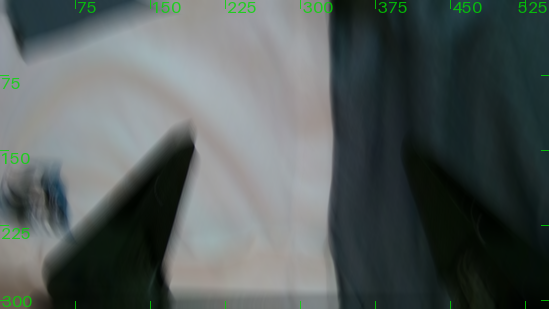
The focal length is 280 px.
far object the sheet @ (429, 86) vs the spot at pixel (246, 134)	The spot at pixel (246, 134).
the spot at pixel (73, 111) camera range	30.3cm.
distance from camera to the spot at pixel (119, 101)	26.8cm.
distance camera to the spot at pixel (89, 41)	28.0cm.
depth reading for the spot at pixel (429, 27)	13.4cm.
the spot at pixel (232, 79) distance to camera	20.9cm.
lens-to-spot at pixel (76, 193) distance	31.8cm.
